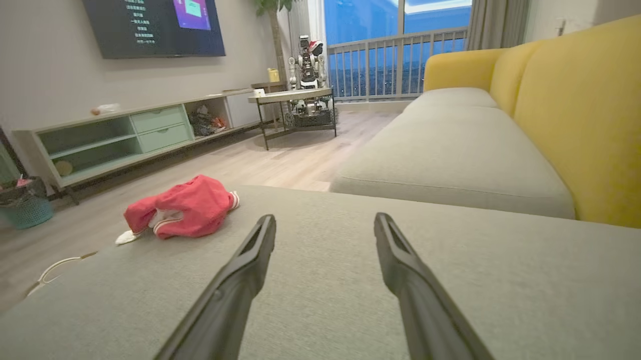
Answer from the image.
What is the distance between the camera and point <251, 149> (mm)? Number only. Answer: 2258
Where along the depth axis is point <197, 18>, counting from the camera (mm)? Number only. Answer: 2179
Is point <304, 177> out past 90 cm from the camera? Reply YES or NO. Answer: YES.
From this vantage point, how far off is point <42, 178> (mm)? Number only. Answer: 1507
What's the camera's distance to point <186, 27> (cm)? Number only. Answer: 210.2
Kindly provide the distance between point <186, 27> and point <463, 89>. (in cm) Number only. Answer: 238.1
